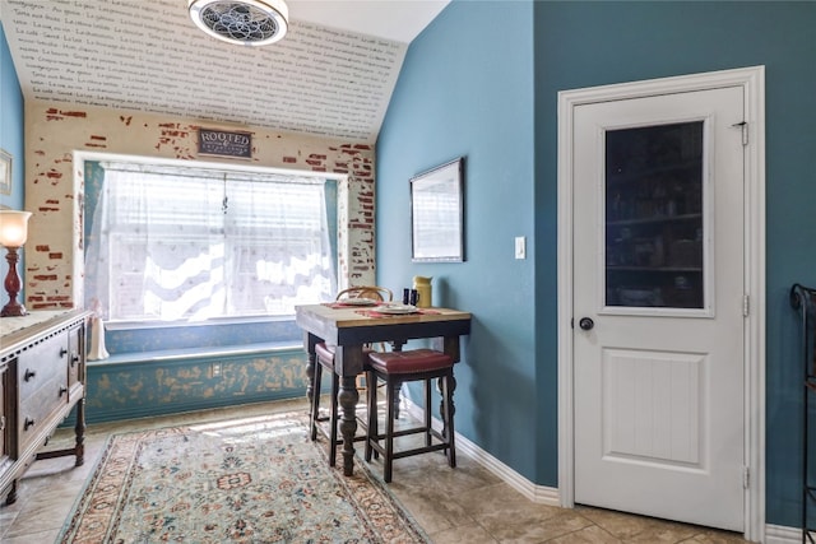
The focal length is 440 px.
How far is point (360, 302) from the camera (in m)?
3.076
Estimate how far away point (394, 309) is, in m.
2.650
